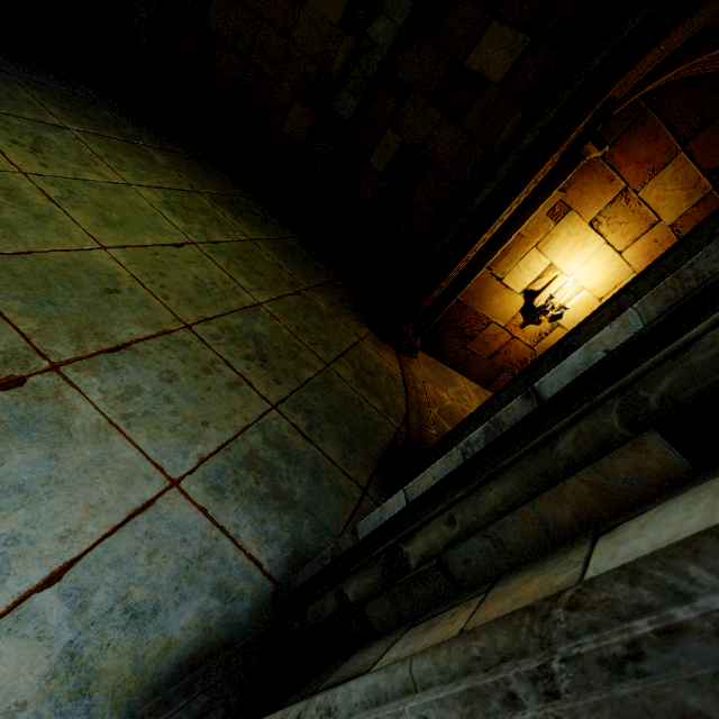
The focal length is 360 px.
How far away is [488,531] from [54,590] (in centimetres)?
198

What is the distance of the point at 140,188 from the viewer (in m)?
4.58

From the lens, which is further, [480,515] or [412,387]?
[412,387]

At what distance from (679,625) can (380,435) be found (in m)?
3.56

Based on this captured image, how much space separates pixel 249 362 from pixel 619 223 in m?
5.44

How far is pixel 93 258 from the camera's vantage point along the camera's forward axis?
3.27 m

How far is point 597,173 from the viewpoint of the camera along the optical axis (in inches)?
187

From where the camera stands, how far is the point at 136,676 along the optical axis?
164cm

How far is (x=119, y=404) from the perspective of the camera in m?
2.47

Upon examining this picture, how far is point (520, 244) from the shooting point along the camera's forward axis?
5312 mm

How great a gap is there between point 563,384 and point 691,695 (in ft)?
3.06

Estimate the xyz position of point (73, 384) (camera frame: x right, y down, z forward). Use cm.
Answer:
(-189, 17, 238)

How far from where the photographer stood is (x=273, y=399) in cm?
337

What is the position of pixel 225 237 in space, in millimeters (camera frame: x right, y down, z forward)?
(-1858, -1687, 4977)

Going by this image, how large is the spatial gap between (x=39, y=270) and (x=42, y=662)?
8.76 feet

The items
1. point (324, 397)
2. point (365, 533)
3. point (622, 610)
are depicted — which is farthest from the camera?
point (324, 397)

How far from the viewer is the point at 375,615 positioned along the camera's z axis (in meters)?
1.58

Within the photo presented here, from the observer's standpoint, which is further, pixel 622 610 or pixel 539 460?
pixel 539 460

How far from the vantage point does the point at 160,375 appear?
282 centimetres

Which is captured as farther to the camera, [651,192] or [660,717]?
[651,192]

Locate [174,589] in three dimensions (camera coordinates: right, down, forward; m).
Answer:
(-1.00, 1.24, 1.94)

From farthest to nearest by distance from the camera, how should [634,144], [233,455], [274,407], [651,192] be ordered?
[651,192]
[634,144]
[274,407]
[233,455]

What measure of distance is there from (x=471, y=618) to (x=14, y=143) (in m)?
5.61
